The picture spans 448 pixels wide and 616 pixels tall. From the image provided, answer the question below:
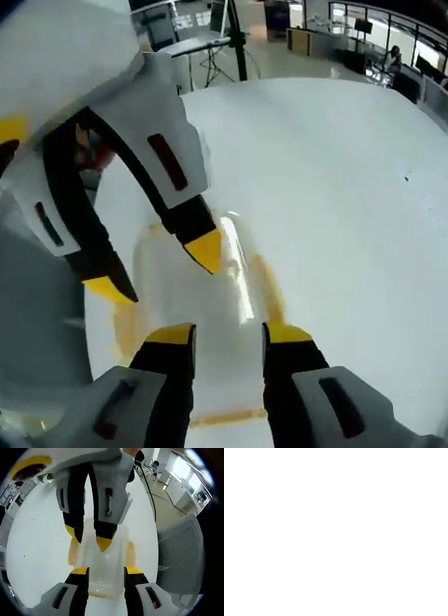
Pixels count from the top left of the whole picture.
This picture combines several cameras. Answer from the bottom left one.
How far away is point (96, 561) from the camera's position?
202 mm

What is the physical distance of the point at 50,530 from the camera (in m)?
0.23

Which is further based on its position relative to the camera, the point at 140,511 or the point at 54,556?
the point at 140,511

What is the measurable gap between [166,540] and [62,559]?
1.244 ft

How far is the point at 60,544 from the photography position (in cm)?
21.3

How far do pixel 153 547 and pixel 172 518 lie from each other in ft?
5.90

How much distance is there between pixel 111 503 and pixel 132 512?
0.772 ft

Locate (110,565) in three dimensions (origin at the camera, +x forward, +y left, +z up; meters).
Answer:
(0.200, 0.000, -0.094)

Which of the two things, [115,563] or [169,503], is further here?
[169,503]

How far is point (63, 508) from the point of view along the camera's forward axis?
0.09 meters

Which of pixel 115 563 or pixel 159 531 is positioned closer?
pixel 115 563

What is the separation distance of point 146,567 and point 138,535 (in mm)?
114

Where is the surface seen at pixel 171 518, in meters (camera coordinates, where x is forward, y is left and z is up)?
(1.290, -1.477, 0.344)

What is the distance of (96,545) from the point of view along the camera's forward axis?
22.0 cm

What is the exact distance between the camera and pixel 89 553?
0.689 ft

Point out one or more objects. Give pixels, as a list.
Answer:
- white bench (38, 553)

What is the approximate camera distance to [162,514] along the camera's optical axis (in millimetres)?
1295

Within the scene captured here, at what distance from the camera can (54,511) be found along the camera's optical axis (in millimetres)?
264
